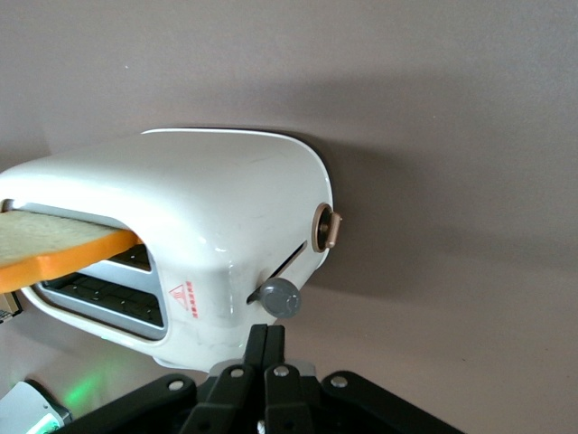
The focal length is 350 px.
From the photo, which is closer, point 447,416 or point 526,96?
point 526,96

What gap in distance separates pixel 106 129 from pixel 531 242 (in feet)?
1.448

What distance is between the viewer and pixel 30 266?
0.562 ft

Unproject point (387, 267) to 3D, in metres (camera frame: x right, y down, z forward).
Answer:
(0.086, 0.045, 0.315)

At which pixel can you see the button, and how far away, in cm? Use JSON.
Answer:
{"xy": [281, 297], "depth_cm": 18.7}

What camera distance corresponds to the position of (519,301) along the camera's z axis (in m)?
0.276

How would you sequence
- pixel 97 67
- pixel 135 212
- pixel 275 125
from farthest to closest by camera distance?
pixel 97 67 → pixel 275 125 → pixel 135 212

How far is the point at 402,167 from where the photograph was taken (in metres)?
0.279

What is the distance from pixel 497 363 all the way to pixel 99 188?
34.0 cm

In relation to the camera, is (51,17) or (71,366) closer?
(51,17)

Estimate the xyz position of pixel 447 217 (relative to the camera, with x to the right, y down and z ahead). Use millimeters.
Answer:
(123, 0, 277)

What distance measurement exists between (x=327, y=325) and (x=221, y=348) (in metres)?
0.187

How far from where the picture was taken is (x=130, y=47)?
35.0 centimetres

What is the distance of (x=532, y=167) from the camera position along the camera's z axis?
24.1 cm

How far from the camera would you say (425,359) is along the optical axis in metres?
0.331

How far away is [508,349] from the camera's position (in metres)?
0.293

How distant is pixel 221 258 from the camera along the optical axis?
0.181 m

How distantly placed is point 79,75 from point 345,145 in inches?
12.67
